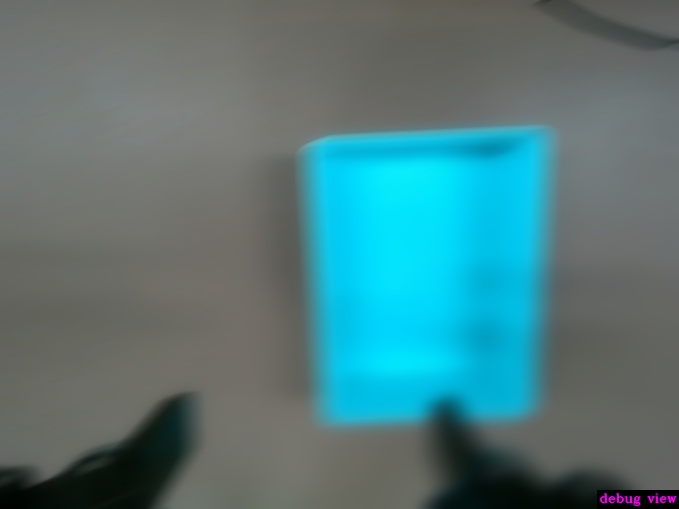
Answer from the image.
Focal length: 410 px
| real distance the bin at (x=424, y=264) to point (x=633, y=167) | 29.0 centimeters |
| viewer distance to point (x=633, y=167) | 51.4 centimeters |
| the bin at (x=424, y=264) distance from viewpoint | 54.1 centimeters |
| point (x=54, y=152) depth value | 52.5 centimeters |
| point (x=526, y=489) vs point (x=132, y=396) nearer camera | point (x=526, y=489) |
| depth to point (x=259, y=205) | 53.2 centimeters |
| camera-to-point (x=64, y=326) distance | 56.9 centimeters |
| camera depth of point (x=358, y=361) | 56.8 centimeters |
